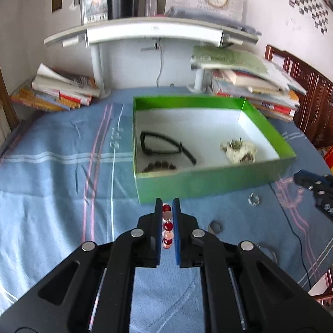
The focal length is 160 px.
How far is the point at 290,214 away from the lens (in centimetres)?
21.8

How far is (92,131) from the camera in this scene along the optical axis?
13.28 inches

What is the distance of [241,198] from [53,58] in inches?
28.17

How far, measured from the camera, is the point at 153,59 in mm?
468

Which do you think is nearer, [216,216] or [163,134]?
[216,216]

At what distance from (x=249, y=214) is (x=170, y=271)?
0.15 m

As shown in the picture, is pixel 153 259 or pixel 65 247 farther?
pixel 65 247

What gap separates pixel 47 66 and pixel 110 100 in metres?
0.33

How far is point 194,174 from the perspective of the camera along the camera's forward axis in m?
0.19

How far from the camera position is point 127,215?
218 millimetres

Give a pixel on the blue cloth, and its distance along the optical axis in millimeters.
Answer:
(51,192), 223 millimeters

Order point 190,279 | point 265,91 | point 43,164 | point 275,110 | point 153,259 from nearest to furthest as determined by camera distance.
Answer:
point 153,259 → point 190,279 → point 43,164 → point 265,91 → point 275,110

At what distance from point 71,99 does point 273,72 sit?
584 mm

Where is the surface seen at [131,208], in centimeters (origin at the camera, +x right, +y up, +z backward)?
(-5.2, -6.3, -22.6)

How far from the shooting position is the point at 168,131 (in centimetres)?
34.4

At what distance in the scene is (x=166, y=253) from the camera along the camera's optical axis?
0.19m

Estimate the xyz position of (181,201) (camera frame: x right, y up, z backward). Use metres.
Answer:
(0.023, -0.055, -0.239)

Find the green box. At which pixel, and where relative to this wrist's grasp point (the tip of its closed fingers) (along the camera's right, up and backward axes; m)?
(205, 179), offset (0.051, 0.014, -0.071)

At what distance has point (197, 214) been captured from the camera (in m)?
0.23
